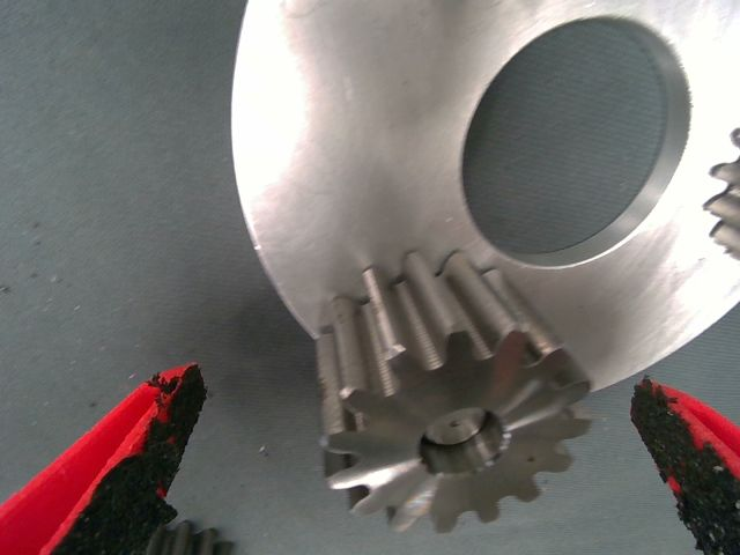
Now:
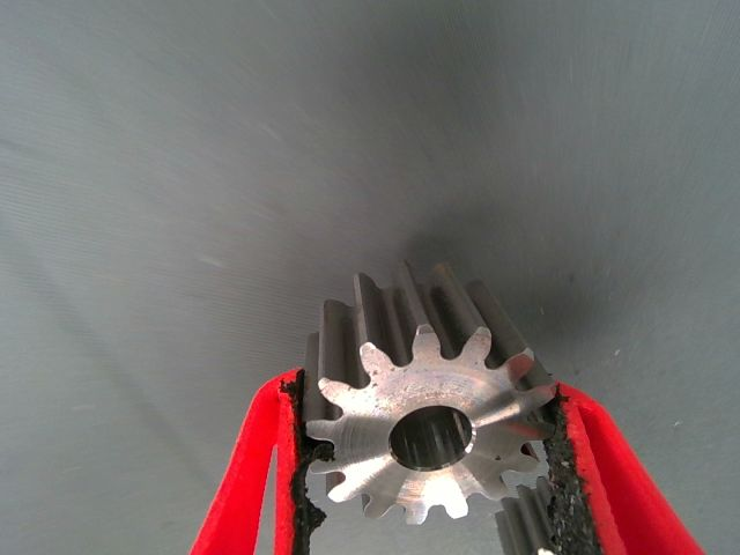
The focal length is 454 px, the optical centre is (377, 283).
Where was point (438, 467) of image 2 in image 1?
moved
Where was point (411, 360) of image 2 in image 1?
moved
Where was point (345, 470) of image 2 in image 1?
moved
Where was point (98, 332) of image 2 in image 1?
out of view
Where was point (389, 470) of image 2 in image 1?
moved
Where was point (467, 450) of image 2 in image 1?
moved
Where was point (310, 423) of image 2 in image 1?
on the gripper
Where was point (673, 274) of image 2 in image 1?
[144, 272]
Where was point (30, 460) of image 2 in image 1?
out of view
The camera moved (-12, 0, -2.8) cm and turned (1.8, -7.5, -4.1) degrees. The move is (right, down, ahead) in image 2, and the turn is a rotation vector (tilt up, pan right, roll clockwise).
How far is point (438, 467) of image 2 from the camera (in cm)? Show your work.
In image 1: it moved, so can't triangulate
Estimated depth ≈ 8.5 cm
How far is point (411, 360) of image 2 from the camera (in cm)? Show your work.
In image 1: it moved, so can't triangulate
Estimated depth ≈ 7.6 cm
